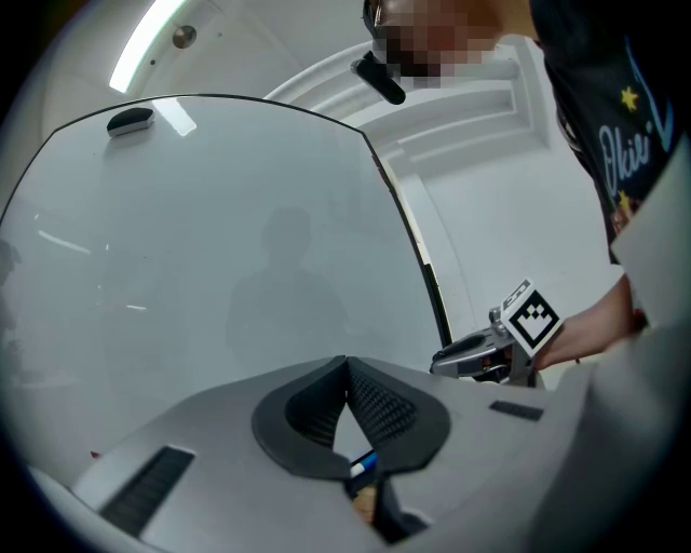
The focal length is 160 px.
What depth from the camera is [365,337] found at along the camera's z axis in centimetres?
26.0

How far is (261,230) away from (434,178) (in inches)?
34.56

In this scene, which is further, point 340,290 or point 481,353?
point 340,290

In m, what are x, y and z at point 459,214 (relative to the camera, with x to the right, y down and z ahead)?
(0.549, -0.288, 0.646)

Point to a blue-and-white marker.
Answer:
(364, 463)

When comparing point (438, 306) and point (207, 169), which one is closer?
point (207, 169)

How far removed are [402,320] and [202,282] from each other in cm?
34.2

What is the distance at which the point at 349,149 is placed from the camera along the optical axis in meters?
0.422

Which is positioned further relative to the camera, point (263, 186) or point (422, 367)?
point (422, 367)

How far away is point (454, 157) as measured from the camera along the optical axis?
65.9cm

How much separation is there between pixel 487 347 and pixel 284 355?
0.272 meters

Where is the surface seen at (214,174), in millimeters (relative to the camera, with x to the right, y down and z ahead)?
(-222, -174, 210)

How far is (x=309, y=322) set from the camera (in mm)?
224

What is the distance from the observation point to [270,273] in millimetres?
218

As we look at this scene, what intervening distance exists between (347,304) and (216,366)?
0.204m

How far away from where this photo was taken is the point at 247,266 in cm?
20.5

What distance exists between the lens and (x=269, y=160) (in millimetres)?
272

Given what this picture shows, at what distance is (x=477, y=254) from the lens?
60.0cm
